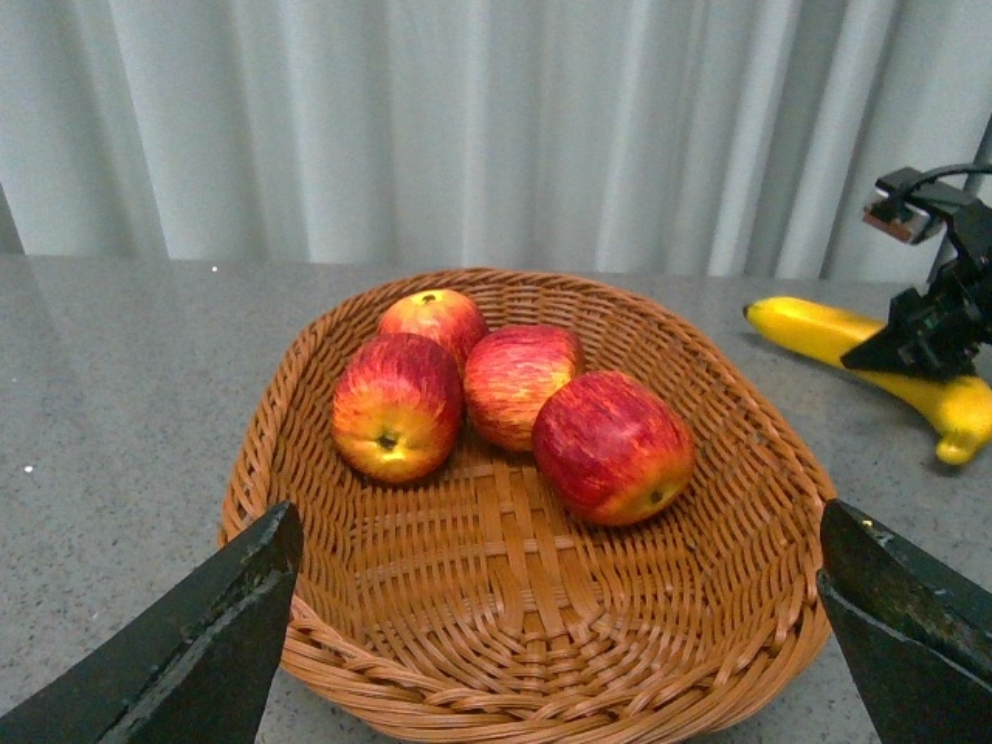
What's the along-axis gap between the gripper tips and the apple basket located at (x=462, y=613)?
0.093 meters
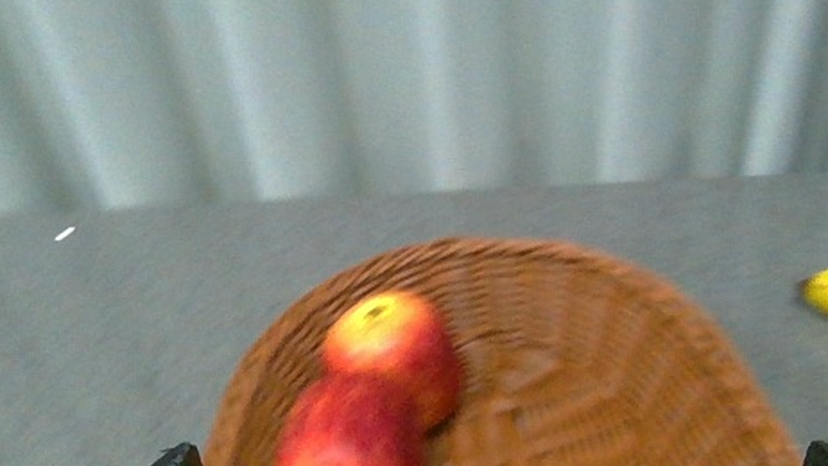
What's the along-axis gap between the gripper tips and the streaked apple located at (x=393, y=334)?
0.209 meters
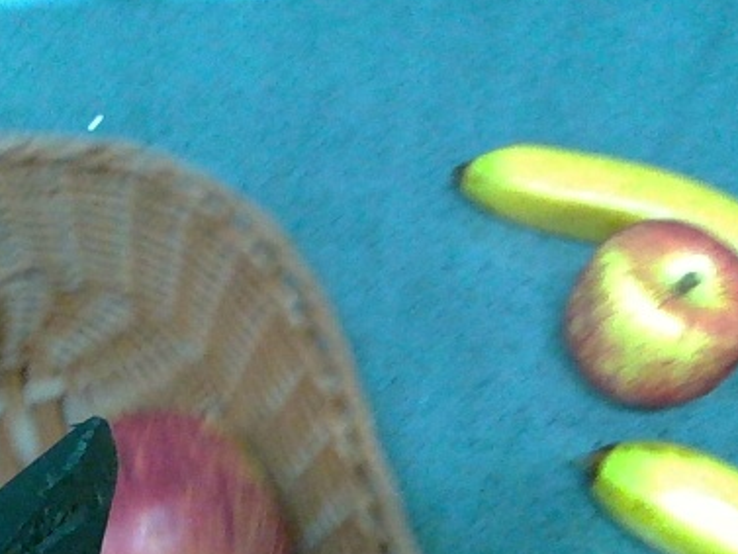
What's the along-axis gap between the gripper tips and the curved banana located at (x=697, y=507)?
0.109 meters
